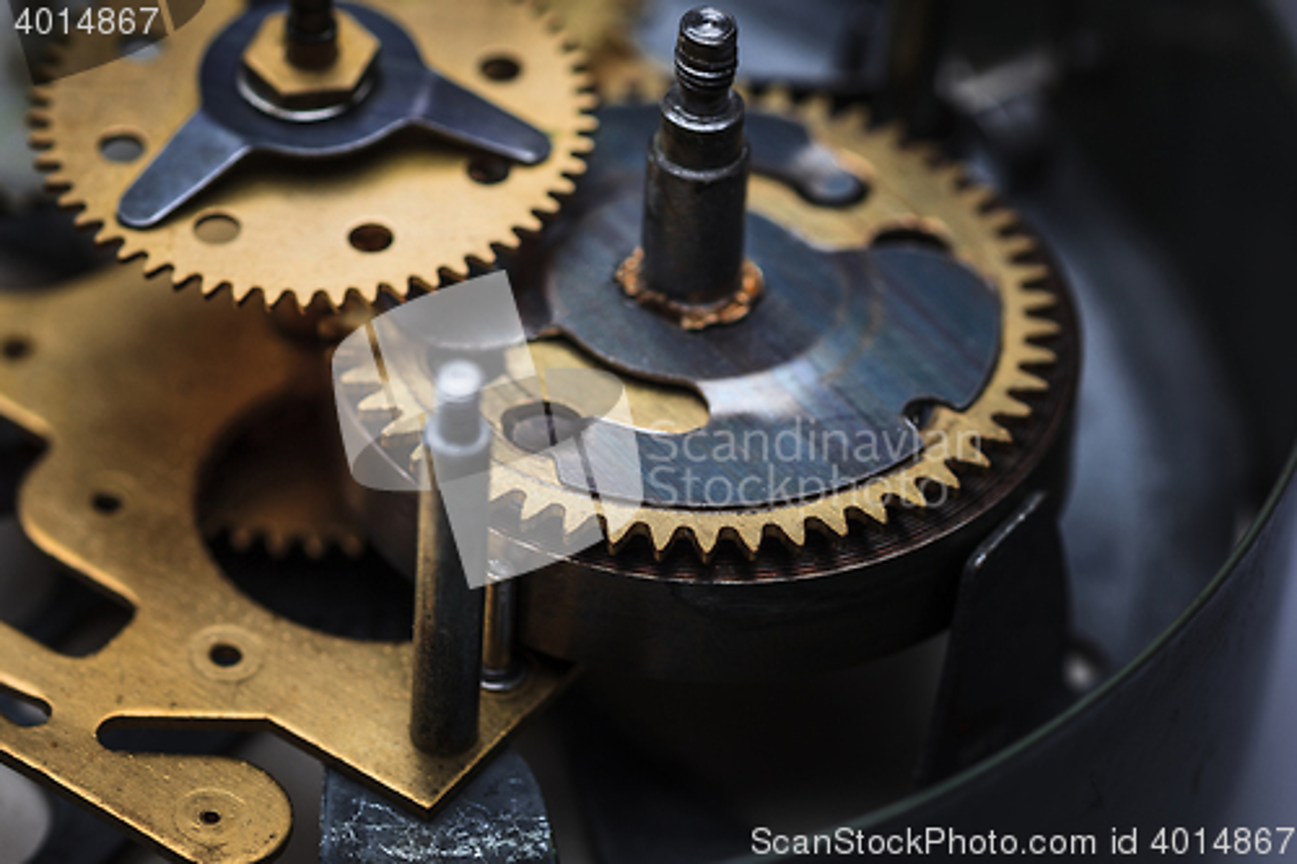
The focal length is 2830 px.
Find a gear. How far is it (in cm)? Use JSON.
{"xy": [859, 224], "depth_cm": 14.9}
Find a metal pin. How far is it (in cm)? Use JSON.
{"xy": [447, 569], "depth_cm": 11.9}
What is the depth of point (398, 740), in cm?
13.2
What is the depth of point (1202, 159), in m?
0.172
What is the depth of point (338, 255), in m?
0.134
